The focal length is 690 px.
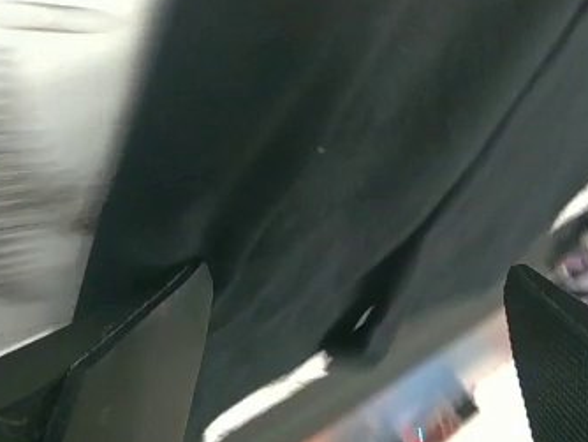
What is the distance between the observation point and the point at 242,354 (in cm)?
20.4

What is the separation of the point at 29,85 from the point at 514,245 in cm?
25.8

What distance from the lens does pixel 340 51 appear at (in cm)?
11.8

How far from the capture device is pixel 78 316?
0.462 ft

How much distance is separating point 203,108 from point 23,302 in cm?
5.0

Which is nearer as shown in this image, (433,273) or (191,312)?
(191,312)

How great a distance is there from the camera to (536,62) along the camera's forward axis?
6.33 inches

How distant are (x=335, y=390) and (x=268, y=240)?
0.194m

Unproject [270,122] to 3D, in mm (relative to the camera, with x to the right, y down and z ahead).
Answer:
(-4, -18, 124)

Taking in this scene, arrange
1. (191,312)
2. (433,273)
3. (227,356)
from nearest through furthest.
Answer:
1. (191,312)
2. (227,356)
3. (433,273)

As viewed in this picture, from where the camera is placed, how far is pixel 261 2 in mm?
101

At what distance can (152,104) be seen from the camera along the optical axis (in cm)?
10.6

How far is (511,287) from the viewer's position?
138 millimetres

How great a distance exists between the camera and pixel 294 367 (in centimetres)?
24.3

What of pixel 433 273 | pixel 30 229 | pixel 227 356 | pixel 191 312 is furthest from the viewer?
pixel 433 273

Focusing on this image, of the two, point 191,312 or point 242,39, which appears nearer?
point 242,39

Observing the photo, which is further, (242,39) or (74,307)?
(74,307)

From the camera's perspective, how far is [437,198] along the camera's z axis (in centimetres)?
19.7

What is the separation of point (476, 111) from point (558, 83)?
0.154ft

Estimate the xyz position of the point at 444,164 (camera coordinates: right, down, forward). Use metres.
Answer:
(0.040, -0.015, 0.178)

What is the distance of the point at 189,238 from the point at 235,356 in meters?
0.072

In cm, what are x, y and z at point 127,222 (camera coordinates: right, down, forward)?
(-2.9, 0.0, 12.5)

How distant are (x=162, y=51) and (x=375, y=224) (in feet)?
0.330
